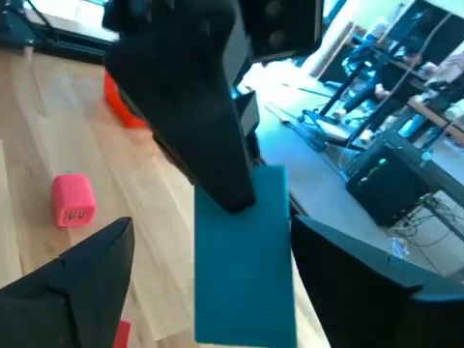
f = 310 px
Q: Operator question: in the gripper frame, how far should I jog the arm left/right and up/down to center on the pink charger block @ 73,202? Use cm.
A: 11.5 centimetres to the left; 6.9 centimetres down
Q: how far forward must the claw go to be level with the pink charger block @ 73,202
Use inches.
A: 6.3 inches
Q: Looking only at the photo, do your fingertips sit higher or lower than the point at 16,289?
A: higher
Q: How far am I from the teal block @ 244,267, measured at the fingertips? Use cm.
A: 1.6 centimetres
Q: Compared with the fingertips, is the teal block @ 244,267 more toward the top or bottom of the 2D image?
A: bottom
